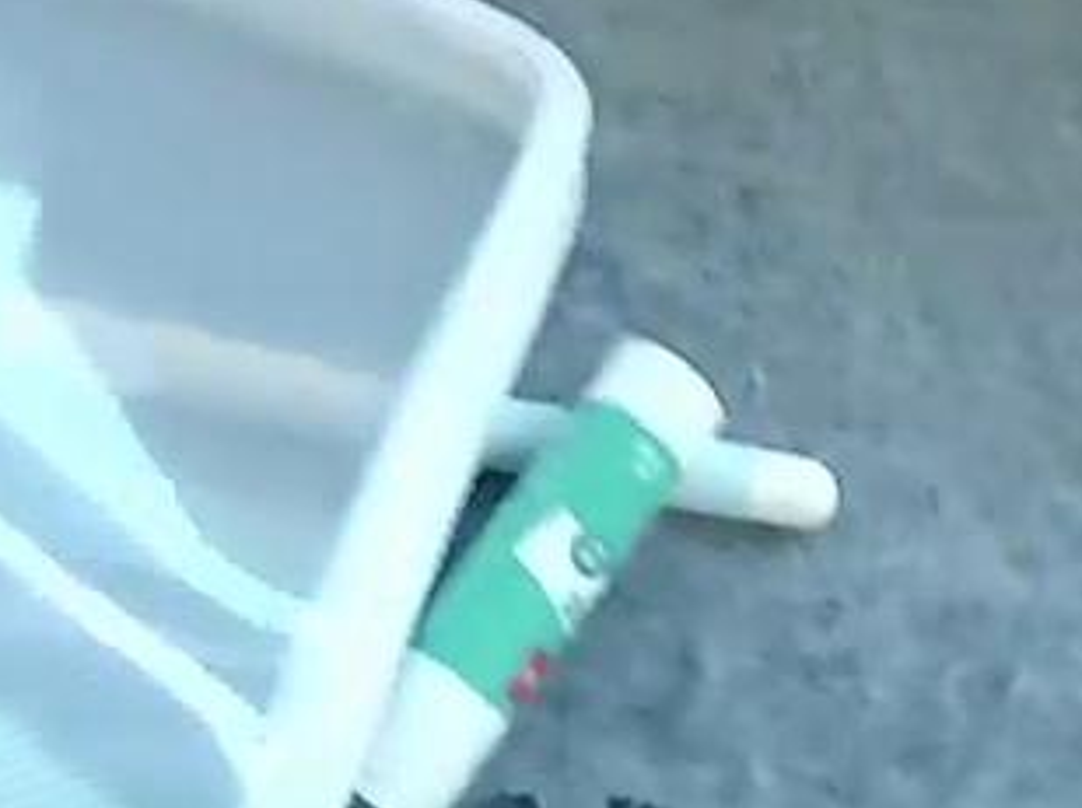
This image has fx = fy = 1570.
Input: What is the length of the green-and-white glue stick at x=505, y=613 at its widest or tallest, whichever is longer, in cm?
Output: 8.3
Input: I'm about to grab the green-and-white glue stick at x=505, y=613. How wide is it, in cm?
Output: 2.0
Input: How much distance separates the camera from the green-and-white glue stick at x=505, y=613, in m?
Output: 0.230
